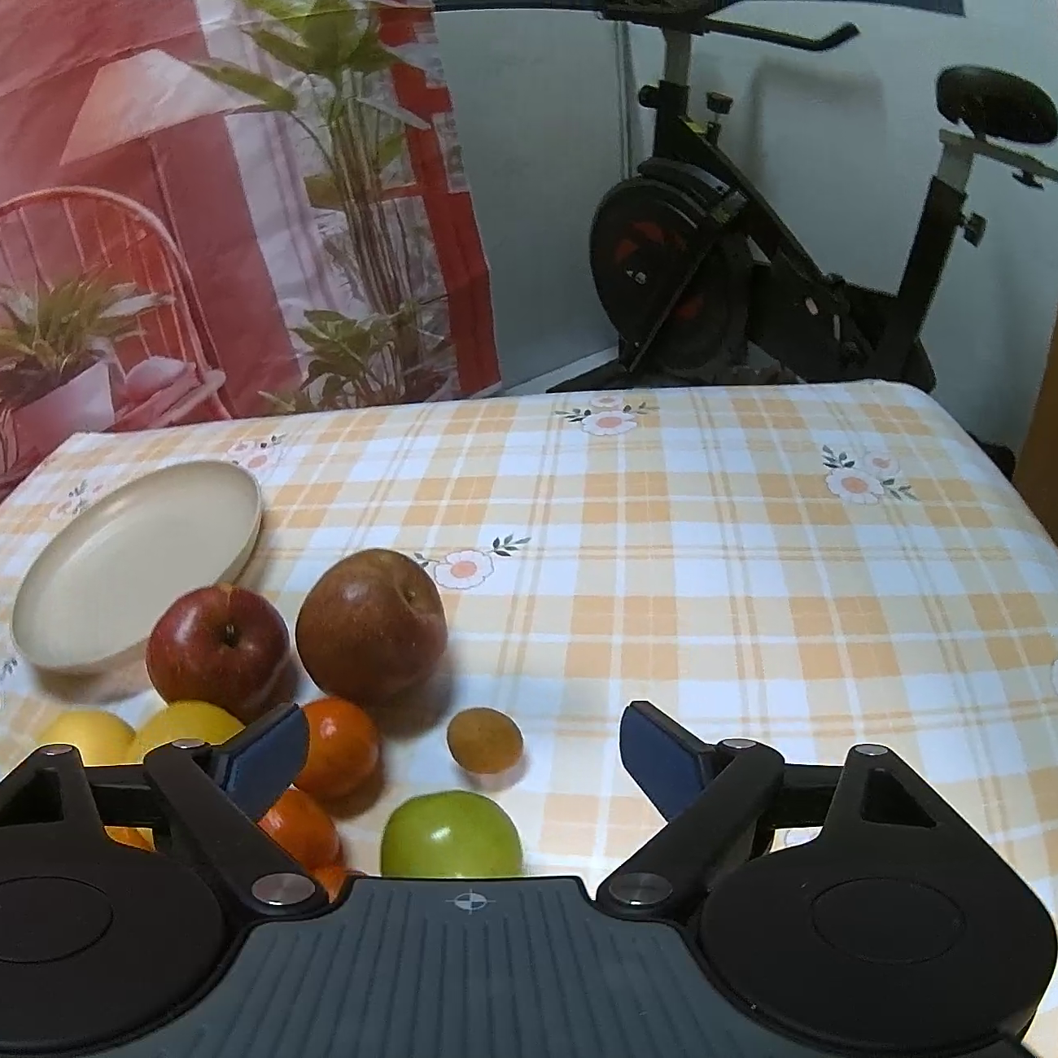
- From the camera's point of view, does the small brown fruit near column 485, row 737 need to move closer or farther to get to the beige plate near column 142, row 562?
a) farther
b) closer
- a
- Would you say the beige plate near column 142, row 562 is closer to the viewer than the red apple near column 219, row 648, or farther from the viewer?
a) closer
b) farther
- b
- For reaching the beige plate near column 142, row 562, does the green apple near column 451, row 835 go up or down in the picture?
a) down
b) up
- b
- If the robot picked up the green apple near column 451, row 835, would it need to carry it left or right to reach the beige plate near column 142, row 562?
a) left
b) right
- a
